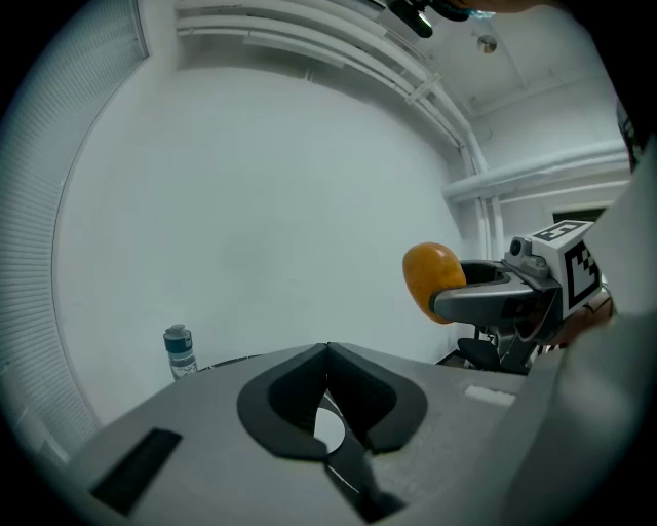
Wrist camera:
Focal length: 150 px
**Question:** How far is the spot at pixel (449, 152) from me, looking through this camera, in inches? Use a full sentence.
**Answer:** The camera sees the spot at pixel (449, 152) at a depth of 59.8 inches.

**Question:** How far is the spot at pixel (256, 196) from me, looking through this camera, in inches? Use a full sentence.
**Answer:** The camera sees the spot at pixel (256, 196) at a depth of 27.6 inches.

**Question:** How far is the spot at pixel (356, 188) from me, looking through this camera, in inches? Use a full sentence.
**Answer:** The camera sees the spot at pixel (356, 188) at a depth of 37.3 inches.

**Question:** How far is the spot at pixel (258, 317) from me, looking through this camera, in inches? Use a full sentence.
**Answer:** The camera sees the spot at pixel (258, 317) at a depth of 27.5 inches.

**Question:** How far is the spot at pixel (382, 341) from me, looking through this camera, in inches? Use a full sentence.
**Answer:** The camera sees the spot at pixel (382, 341) at a depth of 40.2 inches.

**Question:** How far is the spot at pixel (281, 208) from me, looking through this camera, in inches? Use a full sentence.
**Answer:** The camera sees the spot at pixel (281, 208) at a depth of 29.8 inches.

